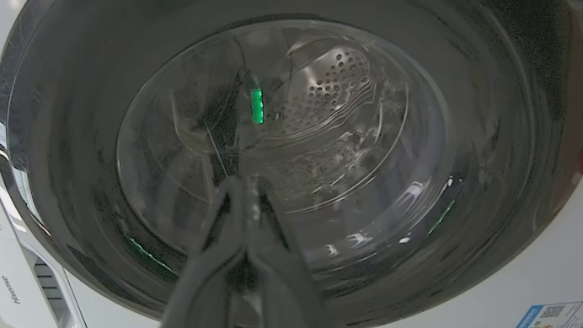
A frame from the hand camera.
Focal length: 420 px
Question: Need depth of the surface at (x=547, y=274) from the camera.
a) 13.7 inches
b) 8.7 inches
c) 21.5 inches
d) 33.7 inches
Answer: c) 21.5 inches

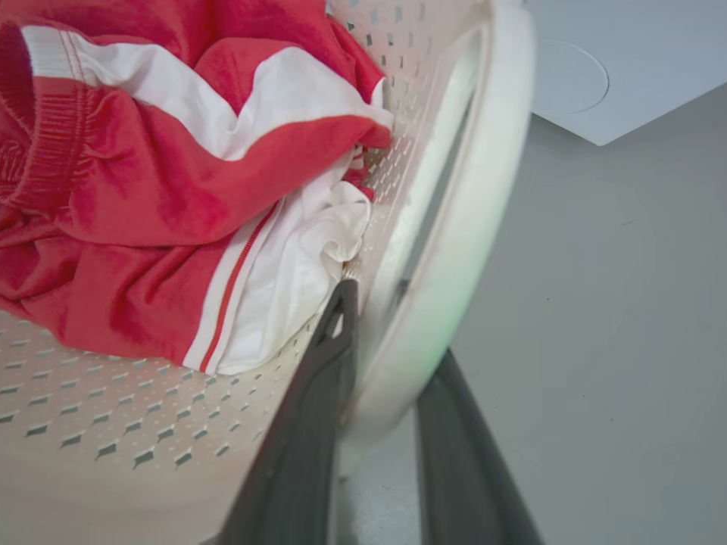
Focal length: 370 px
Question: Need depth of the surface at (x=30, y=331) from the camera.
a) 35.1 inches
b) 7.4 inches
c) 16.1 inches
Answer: b) 7.4 inches

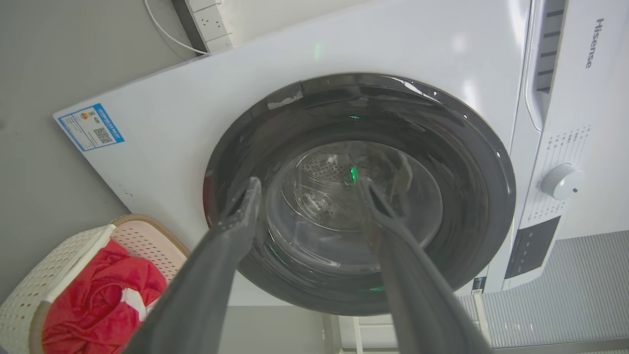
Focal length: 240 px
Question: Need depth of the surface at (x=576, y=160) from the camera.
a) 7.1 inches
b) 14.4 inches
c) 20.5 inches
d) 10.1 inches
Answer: b) 14.4 inches

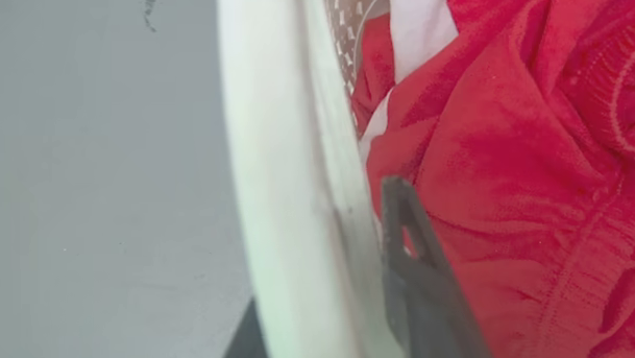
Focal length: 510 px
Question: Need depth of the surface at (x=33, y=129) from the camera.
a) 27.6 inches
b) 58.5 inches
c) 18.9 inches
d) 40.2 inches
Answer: c) 18.9 inches

